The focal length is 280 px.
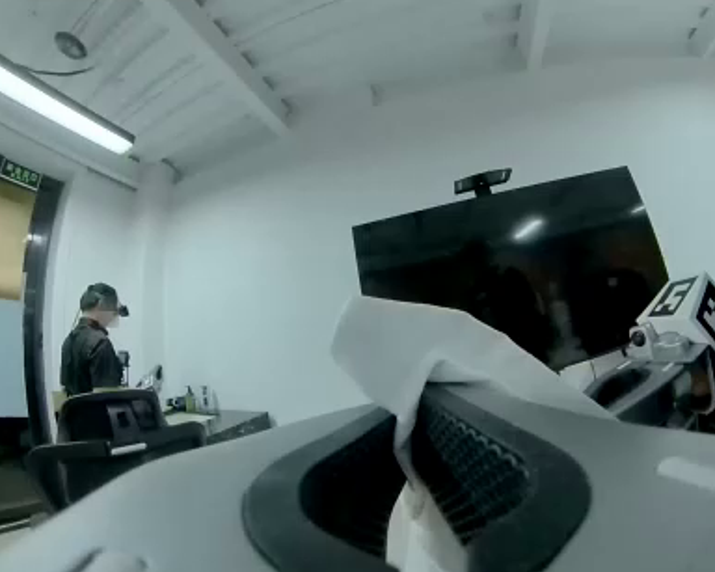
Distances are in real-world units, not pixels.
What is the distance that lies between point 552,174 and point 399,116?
1.047 m

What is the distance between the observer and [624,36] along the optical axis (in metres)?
1.011

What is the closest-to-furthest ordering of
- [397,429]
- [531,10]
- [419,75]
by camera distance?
1. [397,429]
2. [531,10]
3. [419,75]

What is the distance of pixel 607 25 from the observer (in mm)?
942

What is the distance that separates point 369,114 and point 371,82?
0.857 ft

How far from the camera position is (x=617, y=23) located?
0.899m

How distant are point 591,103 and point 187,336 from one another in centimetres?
330.8

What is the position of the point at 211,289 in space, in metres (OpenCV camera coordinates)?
(-1.069, 0.045, 2.001)

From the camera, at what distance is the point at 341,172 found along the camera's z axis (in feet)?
5.677

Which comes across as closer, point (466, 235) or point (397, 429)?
point (397, 429)

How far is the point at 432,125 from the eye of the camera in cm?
155.1

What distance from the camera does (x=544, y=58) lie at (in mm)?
1310

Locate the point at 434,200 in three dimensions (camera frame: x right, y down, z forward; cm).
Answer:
(43.5, -48.8, 150.4)

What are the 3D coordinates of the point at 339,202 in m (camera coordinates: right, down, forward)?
(-0.119, -0.520, 1.710)

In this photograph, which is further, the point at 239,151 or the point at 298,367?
the point at 239,151

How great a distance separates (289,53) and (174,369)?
7.860ft

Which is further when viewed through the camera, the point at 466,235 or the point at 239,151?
the point at 239,151

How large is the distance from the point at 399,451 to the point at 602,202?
1261 millimetres

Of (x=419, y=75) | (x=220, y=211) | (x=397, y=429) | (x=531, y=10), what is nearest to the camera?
(x=397, y=429)

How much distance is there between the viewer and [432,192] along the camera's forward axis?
1.511 metres

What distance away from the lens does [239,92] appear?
1.459 metres

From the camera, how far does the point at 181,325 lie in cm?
207.5

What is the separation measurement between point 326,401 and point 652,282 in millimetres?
1692
